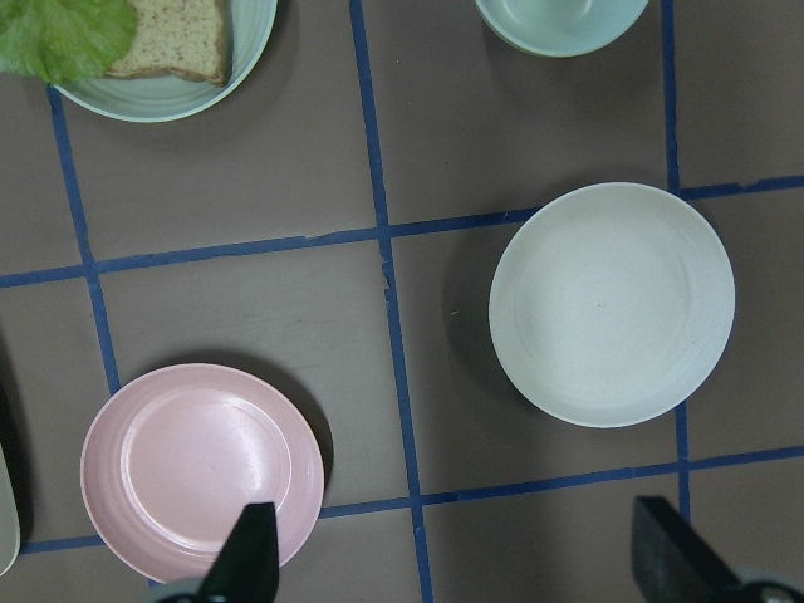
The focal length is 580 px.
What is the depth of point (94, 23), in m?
0.42
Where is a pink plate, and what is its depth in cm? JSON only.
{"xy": [194, 442], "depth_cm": 50.4}
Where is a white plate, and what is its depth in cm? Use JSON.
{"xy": [612, 300], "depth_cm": 49.2}
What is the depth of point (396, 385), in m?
0.51
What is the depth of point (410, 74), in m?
0.46
